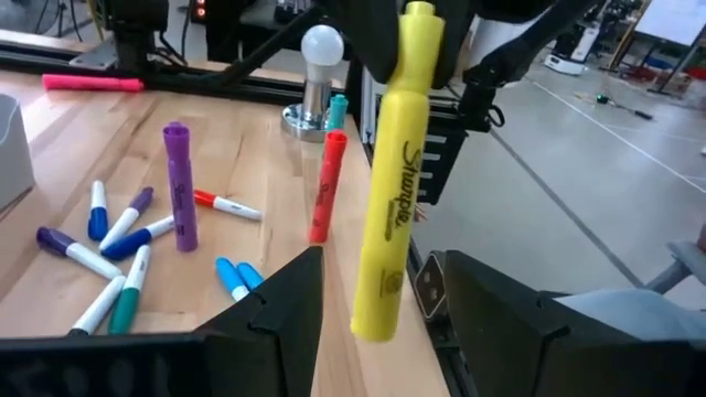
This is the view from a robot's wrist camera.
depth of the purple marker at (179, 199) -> Around 11.3 inches
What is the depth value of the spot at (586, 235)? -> Around 77.0 inches
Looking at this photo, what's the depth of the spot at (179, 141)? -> Around 10.2 inches
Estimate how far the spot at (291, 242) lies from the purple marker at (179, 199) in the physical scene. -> Around 4.4 inches
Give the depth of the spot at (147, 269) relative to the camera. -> Around 11.6 inches
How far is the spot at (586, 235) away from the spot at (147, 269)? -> Around 86.8 inches
